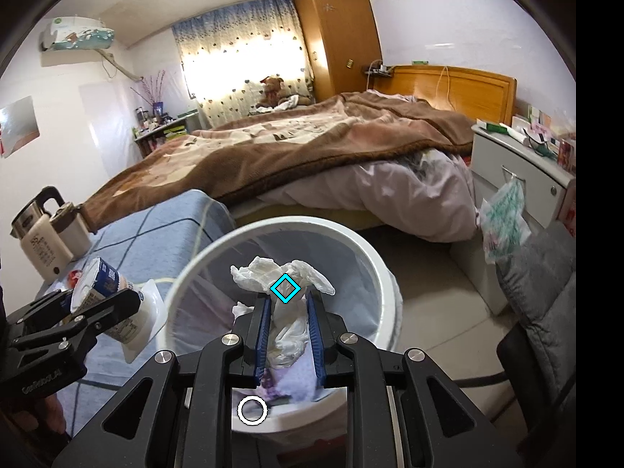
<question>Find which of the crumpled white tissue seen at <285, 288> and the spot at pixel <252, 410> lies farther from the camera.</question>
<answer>spot at pixel <252, 410></answer>
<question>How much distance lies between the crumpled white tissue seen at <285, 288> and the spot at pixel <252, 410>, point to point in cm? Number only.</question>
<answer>16</answer>
